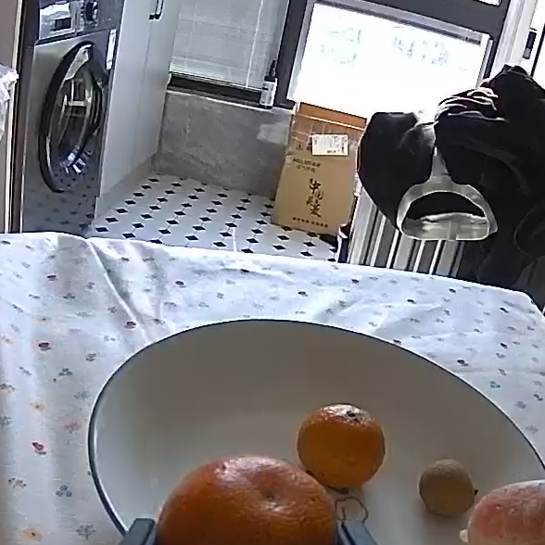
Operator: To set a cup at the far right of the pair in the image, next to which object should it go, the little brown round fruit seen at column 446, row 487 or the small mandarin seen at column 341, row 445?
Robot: the little brown round fruit
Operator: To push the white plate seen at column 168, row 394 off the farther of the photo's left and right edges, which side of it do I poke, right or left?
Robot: left
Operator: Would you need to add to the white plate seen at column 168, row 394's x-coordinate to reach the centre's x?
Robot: yes
